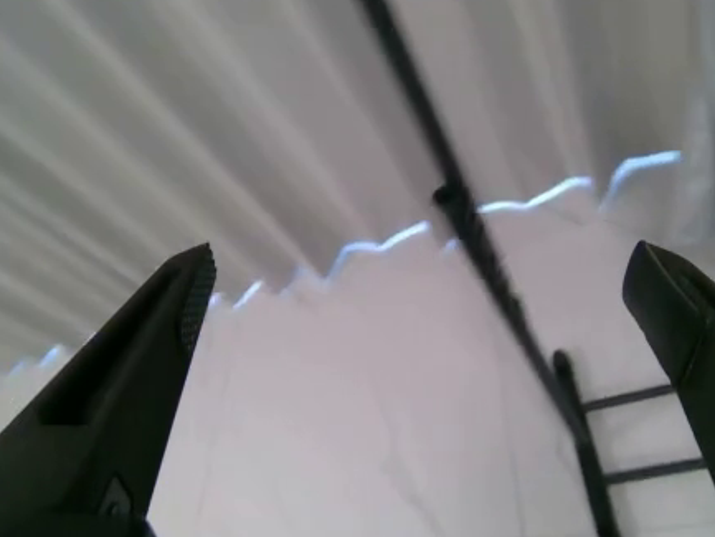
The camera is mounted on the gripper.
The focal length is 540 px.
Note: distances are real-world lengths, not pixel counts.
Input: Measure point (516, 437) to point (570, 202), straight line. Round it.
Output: 0.6 metres
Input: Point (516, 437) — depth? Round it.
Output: 1.1 metres
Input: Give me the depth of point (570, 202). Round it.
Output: 1.4 metres
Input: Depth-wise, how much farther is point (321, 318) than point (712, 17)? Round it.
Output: 1.1 metres
